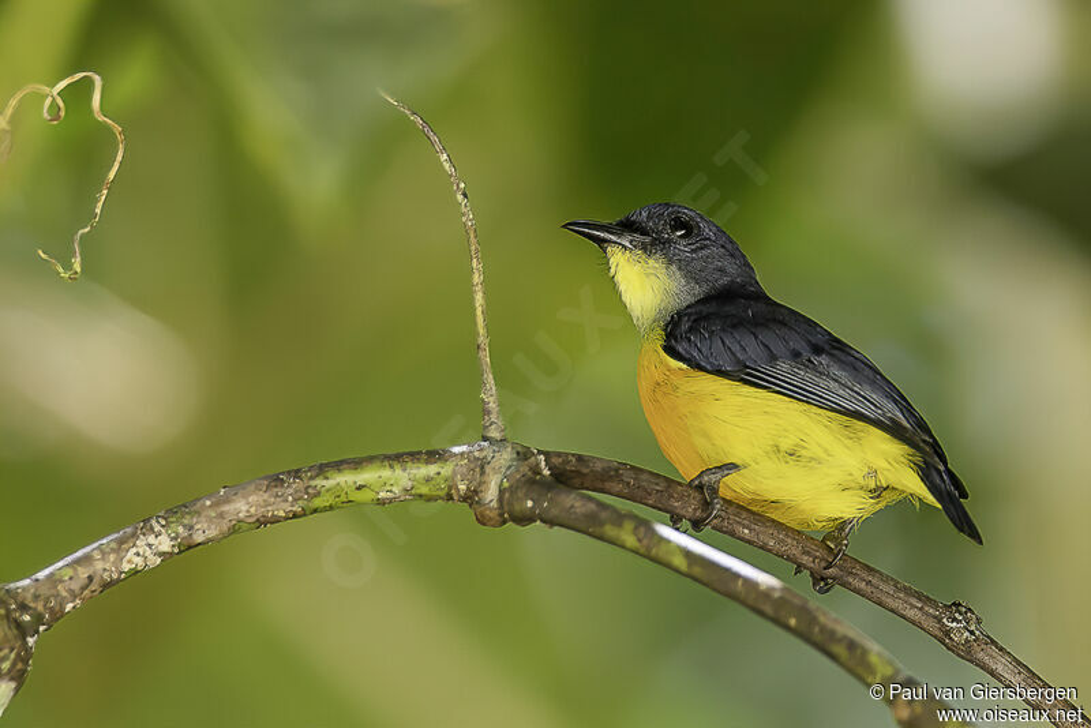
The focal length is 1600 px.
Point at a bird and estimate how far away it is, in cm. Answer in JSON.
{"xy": [763, 387], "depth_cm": 25.1}
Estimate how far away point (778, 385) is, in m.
0.251
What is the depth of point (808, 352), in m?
0.259
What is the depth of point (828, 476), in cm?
24.4
